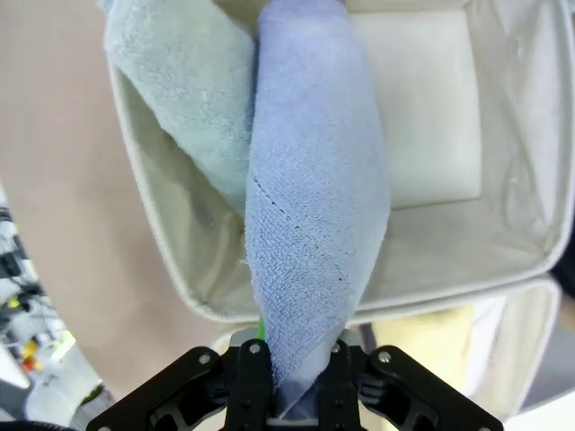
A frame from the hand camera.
Camera-to-pixel column 314, row 407 range? Reply in plain English.
Depth: 8.9 cm.
Find which of pixel column 564, row 153 and pixel column 471, row 147 lies farther from the camera. Reply in plain English.
That would be pixel column 471, row 147.
Pixel column 318, row 117 is how far from the camera? Reply in plain English.
Close to 12.3 cm.
For this image, determine the depth of pixel column 261, row 409. Reply in plain English.
It's about 7.8 cm away.
Is pixel column 96, row 182 nearer to the camera than pixel column 156, row 354, or the other way round? Reply in plain English.
Pixel column 96, row 182 sits closer.
